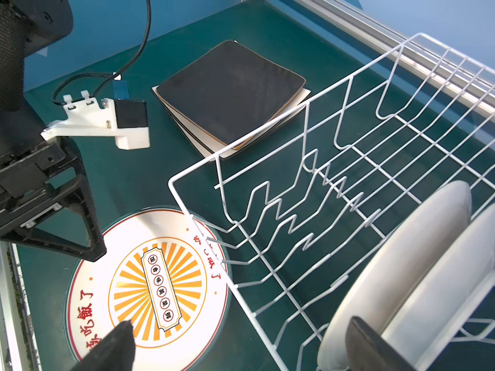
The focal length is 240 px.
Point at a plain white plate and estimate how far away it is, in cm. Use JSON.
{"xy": [435, 225], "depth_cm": 15.7}
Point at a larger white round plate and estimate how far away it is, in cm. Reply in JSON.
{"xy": [172, 300], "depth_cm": 29.2}
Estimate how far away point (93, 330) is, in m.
0.275
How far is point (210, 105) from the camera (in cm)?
41.7
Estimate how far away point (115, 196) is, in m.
0.381
